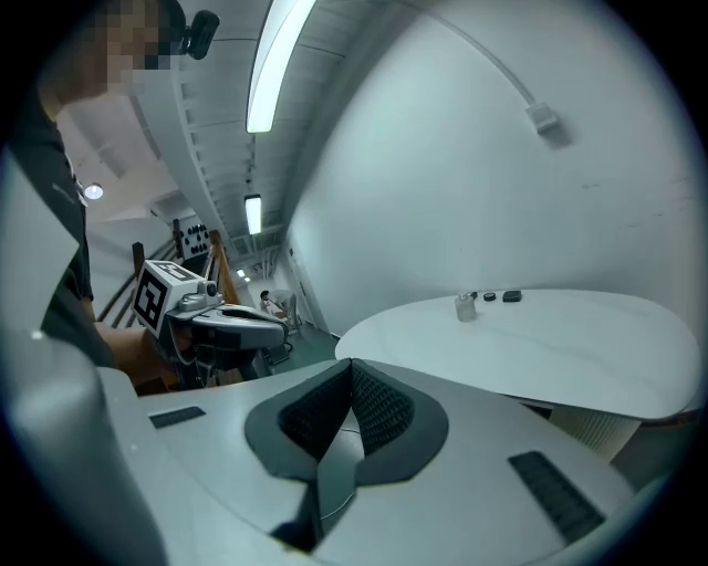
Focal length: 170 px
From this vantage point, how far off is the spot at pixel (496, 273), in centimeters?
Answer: The camera is 60 centimeters from the spot at pixel (496, 273).
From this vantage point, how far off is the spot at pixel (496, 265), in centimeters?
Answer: The camera is 59 centimeters from the spot at pixel (496, 265).
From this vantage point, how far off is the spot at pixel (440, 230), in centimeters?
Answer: The camera is 75 centimeters from the spot at pixel (440, 230).
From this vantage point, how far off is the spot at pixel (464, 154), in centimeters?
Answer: The camera is 52 centimeters from the spot at pixel (464, 154).
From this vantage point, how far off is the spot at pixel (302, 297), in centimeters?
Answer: The camera is 383 centimeters from the spot at pixel (302, 297).
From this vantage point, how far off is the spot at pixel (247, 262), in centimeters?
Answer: The camera is 404 centimeters from the spot at pixel (247, 262).
